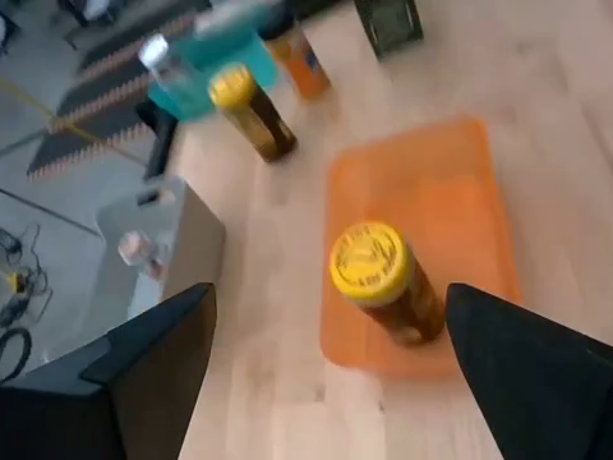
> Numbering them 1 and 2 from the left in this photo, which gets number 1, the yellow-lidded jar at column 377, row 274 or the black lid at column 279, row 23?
The black lid
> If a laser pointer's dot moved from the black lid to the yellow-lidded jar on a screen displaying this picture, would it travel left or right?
Right
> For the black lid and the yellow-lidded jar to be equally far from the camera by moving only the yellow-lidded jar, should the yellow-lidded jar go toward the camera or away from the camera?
Away from the camera
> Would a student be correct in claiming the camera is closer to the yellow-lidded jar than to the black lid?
Yes
